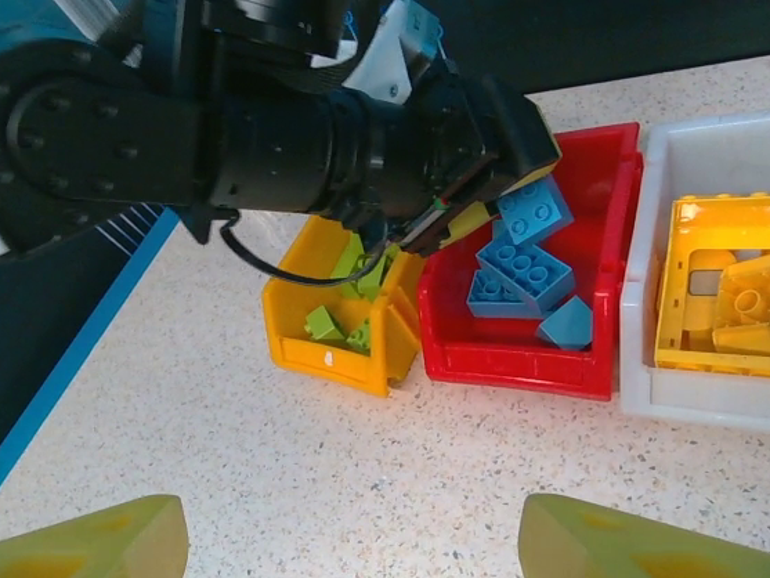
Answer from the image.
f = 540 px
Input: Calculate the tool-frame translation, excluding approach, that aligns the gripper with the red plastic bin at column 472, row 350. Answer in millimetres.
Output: Go 82 millimetres to the right and 102 millimetres down.
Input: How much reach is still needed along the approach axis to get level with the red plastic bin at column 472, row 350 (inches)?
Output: That'd be 9.5 inches.
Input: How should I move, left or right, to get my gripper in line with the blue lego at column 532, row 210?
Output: It's right for the blue lego at column 532, row 210.
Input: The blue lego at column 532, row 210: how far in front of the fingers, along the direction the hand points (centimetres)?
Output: 24.3 centimetres.
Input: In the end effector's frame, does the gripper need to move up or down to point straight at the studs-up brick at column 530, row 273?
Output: For pointing at the studs-up brick at column 530, row 273, the required vertical shift in gripper coordinates is down.
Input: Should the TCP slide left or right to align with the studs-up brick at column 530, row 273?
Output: Right, judging by the image.
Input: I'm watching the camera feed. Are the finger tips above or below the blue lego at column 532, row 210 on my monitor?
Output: In the image, the finger tips are below the blue lego at column 532, row 210.
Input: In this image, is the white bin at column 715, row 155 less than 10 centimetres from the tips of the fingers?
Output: No.
